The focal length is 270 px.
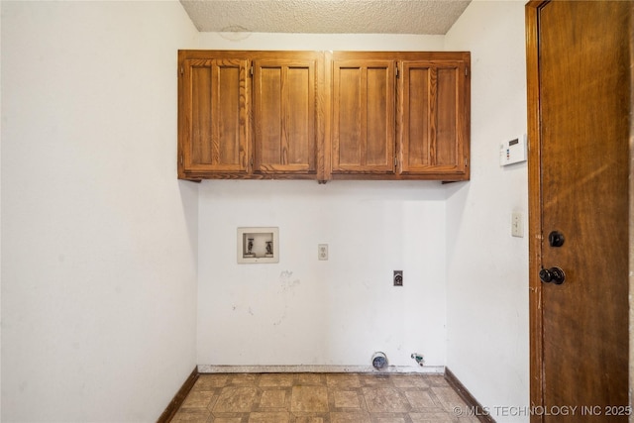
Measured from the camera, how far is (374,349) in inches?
78.6

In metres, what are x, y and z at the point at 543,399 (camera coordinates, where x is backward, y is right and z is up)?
(-1.14, 0.97, -0.81)

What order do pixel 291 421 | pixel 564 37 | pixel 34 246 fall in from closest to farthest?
pixel 34 246 < pixel 564 37 < pixel 291 421

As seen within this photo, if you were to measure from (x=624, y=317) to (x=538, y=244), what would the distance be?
1.18 feet

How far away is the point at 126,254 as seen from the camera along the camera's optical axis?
1.18 metres

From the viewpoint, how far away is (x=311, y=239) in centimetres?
201

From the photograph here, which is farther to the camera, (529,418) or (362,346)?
(362,346)

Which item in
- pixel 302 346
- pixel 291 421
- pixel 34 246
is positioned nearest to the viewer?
pixel 34 246

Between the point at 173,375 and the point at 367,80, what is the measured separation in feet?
7.14

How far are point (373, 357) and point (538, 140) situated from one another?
5.57 feet

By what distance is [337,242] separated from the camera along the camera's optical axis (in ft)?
6.60

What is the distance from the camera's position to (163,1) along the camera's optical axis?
149 cm

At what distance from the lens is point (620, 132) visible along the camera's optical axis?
86cm

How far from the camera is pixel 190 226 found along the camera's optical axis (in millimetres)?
1855

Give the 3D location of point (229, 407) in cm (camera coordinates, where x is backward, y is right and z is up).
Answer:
(-162, -53, -120)

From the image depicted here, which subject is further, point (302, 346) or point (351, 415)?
point (302, 346)

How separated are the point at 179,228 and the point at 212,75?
3.20 ft

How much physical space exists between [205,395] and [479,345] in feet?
5.74

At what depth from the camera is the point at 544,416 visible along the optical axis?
1.13 metres

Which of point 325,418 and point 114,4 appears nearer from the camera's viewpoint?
point 114,4

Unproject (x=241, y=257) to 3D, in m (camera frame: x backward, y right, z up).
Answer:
(-1.99, -0.57, -0.34)

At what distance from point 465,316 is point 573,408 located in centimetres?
73

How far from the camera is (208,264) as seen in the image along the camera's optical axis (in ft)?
6.54
